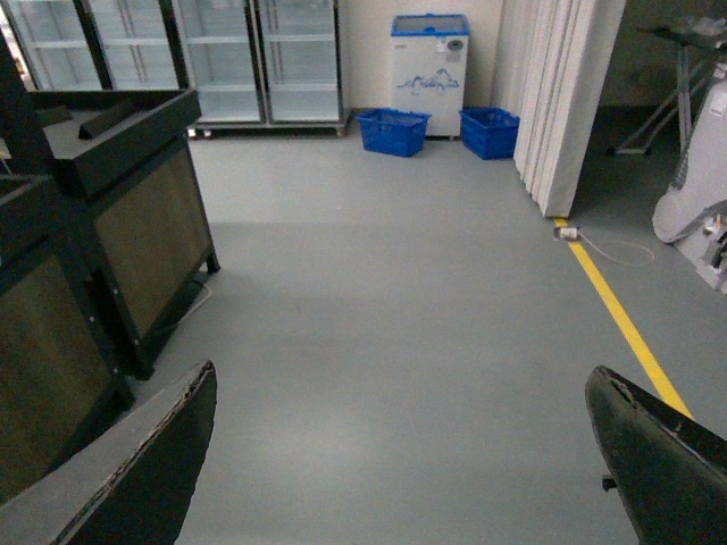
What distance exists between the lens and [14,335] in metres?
0.895

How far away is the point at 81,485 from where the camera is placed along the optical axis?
0.064 meters

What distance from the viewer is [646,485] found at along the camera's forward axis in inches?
3.20

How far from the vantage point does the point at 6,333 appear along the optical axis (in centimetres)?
87.9

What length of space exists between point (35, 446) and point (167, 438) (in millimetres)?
1129

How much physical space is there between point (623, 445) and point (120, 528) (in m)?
0.089

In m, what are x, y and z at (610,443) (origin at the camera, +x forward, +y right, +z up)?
(0.091, 0.050, -0.034)

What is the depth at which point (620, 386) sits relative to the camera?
0.089 meters

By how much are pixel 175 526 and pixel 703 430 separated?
96 mm

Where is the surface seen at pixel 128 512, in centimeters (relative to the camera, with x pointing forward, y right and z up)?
(6.9, -3.6, -3.6)

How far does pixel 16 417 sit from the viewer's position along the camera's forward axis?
897 mm

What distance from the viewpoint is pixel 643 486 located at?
8.2 cm

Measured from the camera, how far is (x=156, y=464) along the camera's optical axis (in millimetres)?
76

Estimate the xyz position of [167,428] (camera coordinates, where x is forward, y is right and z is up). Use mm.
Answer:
(78, -34, -26)

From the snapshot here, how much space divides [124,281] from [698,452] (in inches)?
53.41

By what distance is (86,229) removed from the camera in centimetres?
108.4
